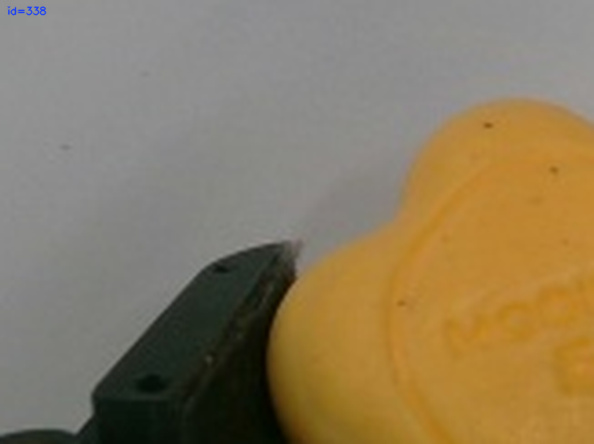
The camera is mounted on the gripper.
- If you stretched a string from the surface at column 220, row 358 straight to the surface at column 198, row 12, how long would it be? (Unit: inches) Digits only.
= 3.6
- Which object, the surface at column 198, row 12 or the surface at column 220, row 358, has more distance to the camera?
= surface at column 198, row 12
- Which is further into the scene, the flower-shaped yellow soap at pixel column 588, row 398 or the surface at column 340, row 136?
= surface at column 340, row 136
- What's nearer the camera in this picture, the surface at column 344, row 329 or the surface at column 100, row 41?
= surface at column 344, row 329
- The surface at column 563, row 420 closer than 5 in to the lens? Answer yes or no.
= Yes.
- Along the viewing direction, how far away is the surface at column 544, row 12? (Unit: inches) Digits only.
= 5.3
